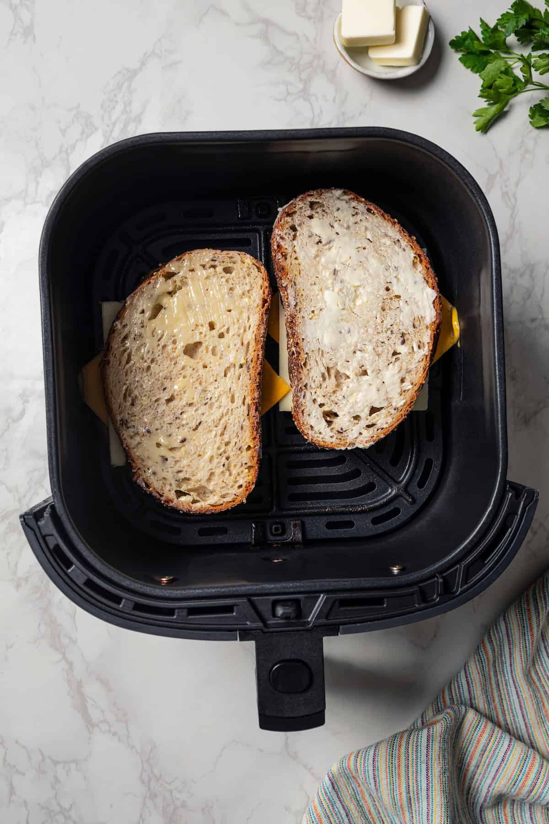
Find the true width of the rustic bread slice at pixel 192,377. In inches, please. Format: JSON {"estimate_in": 3}
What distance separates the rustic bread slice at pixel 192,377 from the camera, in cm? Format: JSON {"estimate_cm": 57}
